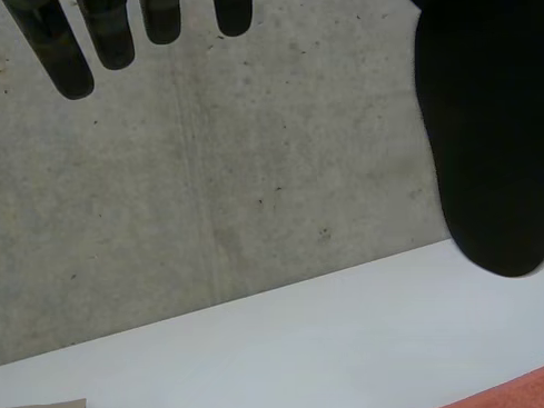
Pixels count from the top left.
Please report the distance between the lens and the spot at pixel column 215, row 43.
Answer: Its depth is about 68.7 cm.
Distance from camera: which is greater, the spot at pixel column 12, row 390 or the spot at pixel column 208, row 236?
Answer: It would be the spot at pixel column 208, row 236.
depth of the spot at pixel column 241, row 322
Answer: 62.2 cm from the camera.
